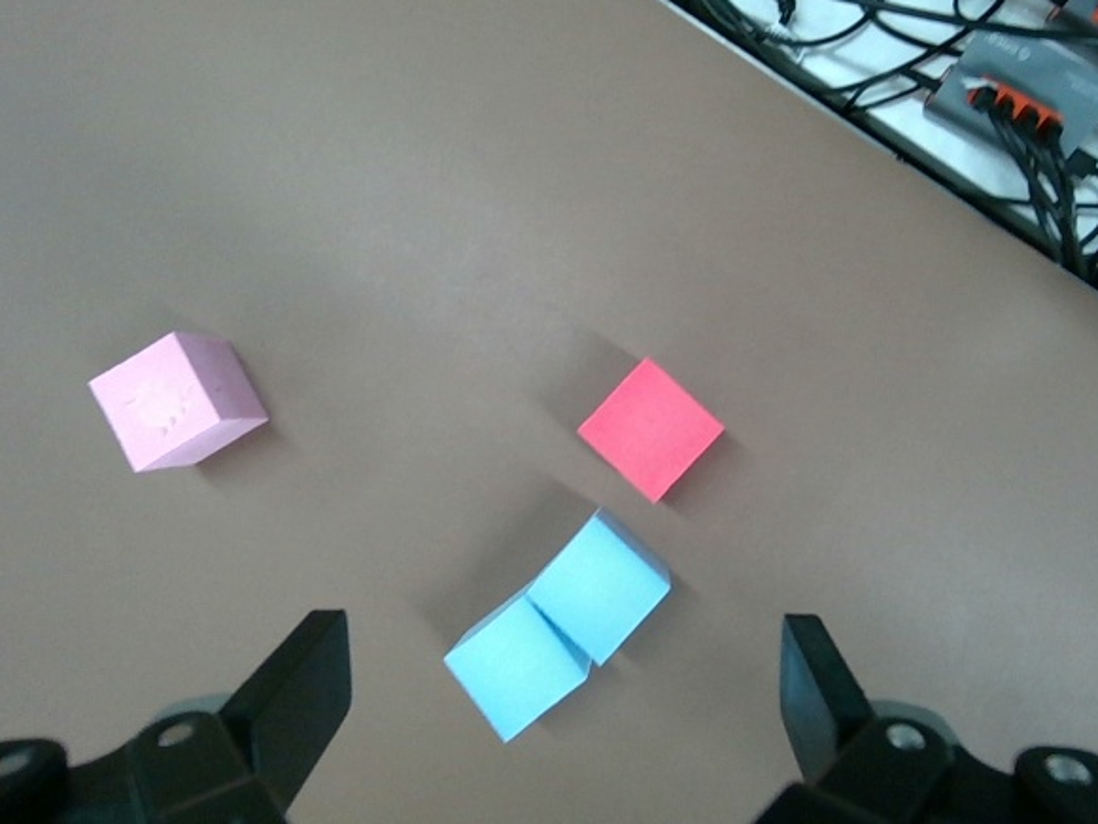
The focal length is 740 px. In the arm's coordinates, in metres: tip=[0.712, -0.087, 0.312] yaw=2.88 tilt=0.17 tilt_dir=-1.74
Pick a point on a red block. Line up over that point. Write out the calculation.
Red block: pixel (651, 429)
Going straight down, the gripper lands at: (601, 522)
Gap right in the picture ~ 0.029 m
Gap up in the picture ~ 0.052 m
Picture right, in the arm's axes = (cos(yaw), sin(yaw)) = (cos(2.88), sin(2.88)) = (-0.966, 0.259)
Picture up, in the arm's axes = (-sin(yaw), cos(yaw)) = (-0.259, -0.966)
Move = gap right * picture right + gap up * picture up = 0.029 * (-0.966, 0.259) + 0.052 * (-0.259, -0.966) = (-0.041, -0.043) m
Target = tip + move = (0.712, -0.087) + (-0.041, -0.043) = (0.671, -0.130) m
Distance to move = sqrt((-0.041)**2 + (-0.043)**2) = 0.059 m
Lined up already (within 0.02 m)? 0.059 >= 0.02, so no
